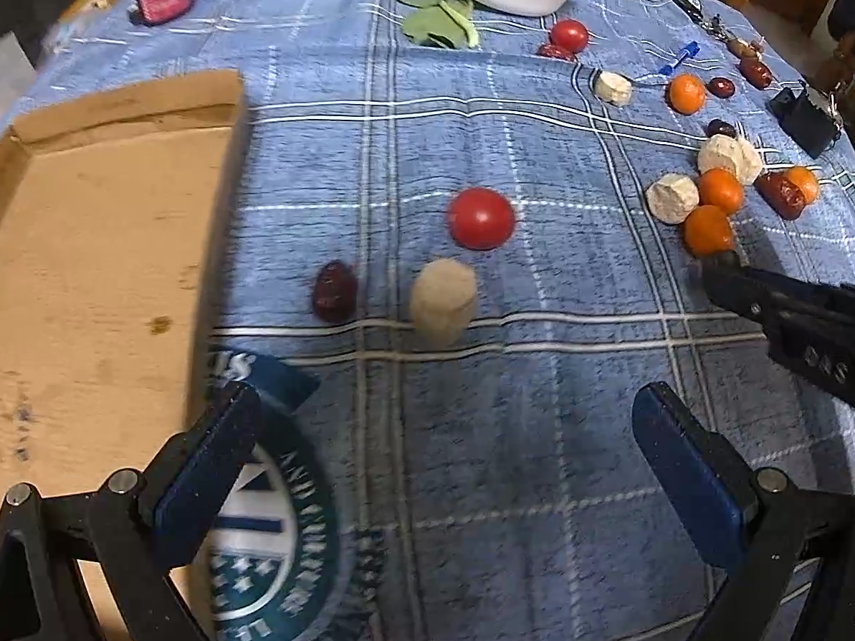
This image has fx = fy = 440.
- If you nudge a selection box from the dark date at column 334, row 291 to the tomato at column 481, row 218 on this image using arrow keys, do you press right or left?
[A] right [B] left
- A
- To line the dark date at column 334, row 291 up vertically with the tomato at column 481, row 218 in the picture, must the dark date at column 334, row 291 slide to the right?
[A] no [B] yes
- B
